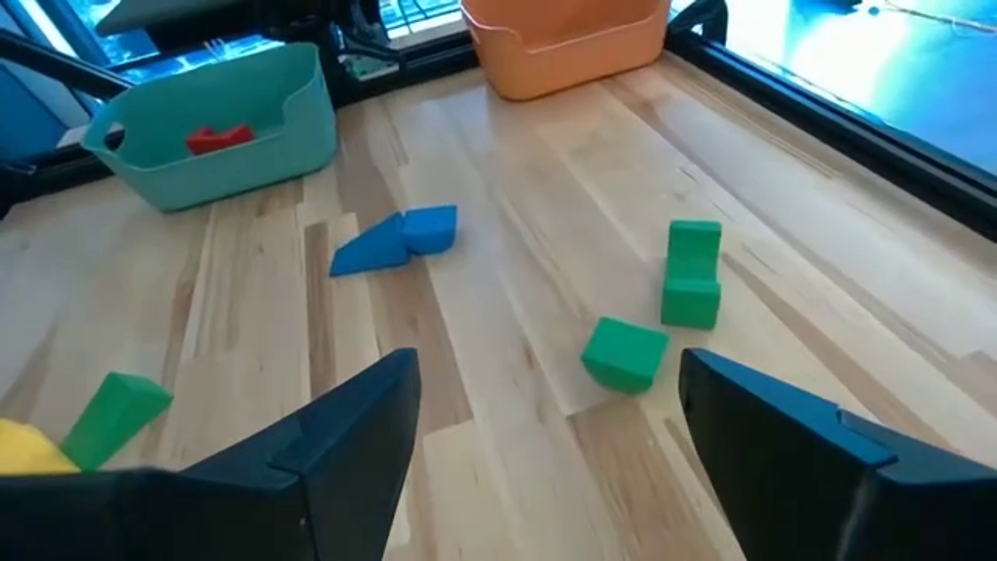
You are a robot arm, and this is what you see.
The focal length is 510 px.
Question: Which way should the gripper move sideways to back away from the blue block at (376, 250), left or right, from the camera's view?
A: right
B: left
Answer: A

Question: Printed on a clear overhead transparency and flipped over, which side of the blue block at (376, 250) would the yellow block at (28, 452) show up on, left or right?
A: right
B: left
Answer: A

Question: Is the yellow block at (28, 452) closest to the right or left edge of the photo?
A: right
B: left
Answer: B

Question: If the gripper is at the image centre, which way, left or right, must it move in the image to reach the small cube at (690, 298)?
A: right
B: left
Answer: A

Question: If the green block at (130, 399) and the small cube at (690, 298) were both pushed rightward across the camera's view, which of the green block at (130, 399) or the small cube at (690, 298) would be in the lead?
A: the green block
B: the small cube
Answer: B

